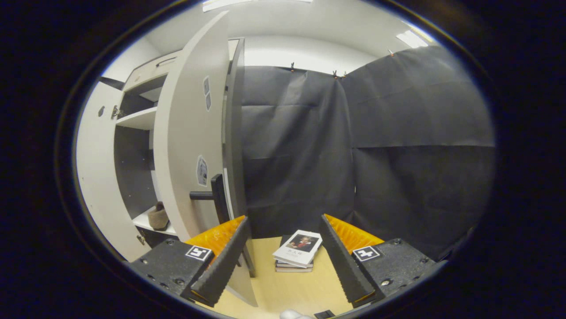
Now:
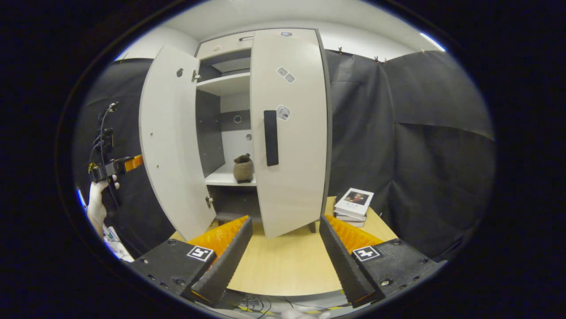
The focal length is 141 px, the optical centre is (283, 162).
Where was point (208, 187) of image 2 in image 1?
[136, 227]
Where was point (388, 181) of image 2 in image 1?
[348, 213]
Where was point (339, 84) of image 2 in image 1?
[284, 109]
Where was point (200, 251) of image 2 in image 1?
on the gripper
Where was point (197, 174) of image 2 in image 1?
[124, 215]
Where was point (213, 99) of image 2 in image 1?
[140, 135]
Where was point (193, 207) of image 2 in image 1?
[126, 246]
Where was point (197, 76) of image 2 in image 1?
[118, 112]
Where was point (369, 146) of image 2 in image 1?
[322, 179]
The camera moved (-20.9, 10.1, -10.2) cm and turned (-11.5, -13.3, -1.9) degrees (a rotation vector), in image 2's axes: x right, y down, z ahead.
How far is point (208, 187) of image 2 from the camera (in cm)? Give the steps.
Match in image 1: (136, 227)
Lens distortion: too large to triangulate
Depth ≈ 54.9 cm
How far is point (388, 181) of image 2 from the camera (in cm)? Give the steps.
Match in image 1: (348, 213)
Lens distortion: too large to triangulate
Depth ≈ 102.7 cm
